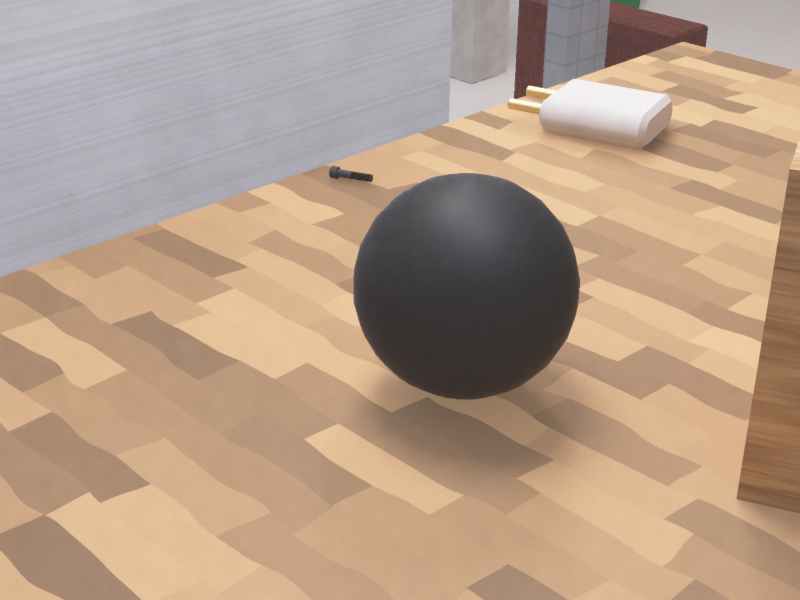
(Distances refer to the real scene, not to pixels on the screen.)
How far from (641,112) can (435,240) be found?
222 mm

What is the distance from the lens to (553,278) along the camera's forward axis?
326 millimetres

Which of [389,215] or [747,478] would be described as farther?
[389,215]

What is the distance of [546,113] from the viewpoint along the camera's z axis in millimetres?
529

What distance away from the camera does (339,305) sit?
0.40 meters

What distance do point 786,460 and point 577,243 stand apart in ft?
0.50

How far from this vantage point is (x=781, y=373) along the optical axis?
0.973 feet

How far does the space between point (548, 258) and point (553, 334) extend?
0.065ft

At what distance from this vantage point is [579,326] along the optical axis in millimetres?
391

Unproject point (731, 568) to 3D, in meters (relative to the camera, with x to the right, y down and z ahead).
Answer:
(0.075, 0.060, 0.293)

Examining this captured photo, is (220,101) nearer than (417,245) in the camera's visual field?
No

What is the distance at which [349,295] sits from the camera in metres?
0.41

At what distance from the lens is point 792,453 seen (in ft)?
1.00

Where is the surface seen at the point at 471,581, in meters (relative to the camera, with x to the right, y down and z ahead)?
(0.016, 0.062, 0.288)

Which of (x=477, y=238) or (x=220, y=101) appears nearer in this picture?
(x=477, y=238)

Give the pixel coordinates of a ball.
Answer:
(466, 286)

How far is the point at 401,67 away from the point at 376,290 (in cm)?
45.4

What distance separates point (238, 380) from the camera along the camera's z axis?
1.187ft
